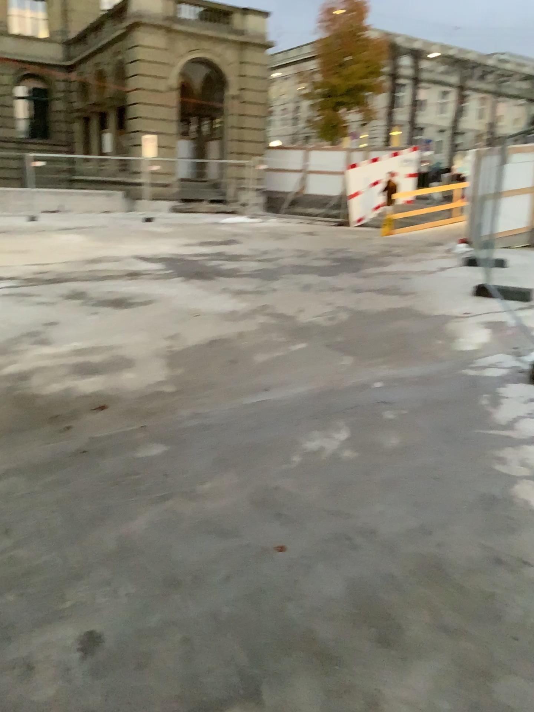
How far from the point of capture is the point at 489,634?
2.01m

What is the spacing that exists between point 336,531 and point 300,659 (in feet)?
2.46

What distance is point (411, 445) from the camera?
3449mm

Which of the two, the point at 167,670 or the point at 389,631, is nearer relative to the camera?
the point at 167,670

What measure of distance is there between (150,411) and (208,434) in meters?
0.54

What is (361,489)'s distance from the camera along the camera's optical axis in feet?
9.66

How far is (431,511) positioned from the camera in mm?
2744

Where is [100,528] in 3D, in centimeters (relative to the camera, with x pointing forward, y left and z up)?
(258, 73, -79)

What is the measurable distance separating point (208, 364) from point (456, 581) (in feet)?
9.76

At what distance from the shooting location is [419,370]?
4785 mm

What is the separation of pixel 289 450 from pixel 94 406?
4.70ft

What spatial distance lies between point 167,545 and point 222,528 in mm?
259

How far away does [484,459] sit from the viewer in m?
3.28

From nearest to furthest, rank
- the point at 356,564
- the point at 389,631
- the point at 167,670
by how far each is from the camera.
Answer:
the point at 167,670, the point at 389,631, the point at 356,564

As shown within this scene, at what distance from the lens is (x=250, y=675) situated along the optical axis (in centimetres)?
182

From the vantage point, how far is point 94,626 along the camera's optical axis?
6.62ft

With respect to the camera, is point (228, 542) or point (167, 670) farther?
point (228, 542)

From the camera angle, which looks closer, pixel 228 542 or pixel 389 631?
pixel 389 631

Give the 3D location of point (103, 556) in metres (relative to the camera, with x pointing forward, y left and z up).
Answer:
(2.39, 0.66, -0.84)

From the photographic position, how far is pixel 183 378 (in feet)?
14.9

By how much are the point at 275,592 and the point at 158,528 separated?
65 cm

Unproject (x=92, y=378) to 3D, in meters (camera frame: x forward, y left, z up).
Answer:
(4.50, 1.33, -0.23)

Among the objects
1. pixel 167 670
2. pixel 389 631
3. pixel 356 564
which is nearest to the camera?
pixel 167 670
